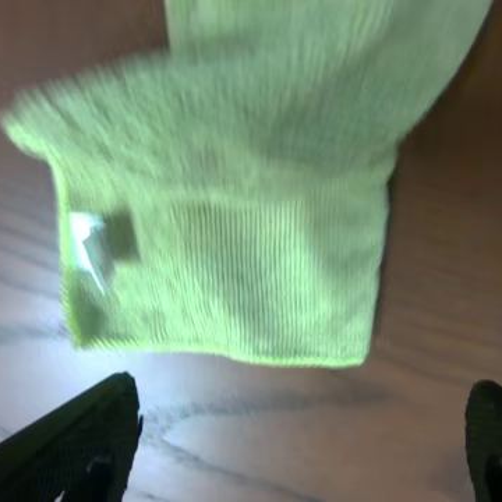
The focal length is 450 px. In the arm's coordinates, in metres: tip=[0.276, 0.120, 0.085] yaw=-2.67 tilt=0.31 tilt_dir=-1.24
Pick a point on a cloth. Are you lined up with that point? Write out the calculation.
Cloth: at (225, 138)
Where the gripper would land: (290, 302)
Error right in the image: about -0.026 m
Error up in the image: about 0.067 m
Image right, in the arm's axes = (cos(yaw), sin(yaw)) = (cos(-2.67), sin(-2.67)) = (-0.891, -0.454)
Image up, in the arm's axes = (-sin(yaw), cos(yaw)) = (0.454, -0.891)
Move = error right * image right + error up * image up = -0.026 * (-0.891, -0.454) + 0.067 * (0.454, -0.891) = (0.054, -0.048) m
Target = tip + move = (0.276, 0.120) + (0.054, -0.048) = (0.330, 0.072) m
Length of the move = sqrt(0.054^2 + (-0.048)^2) = 0.072 m
Lined up (within 0.02 m)? 0.072 >= 0.02, so no
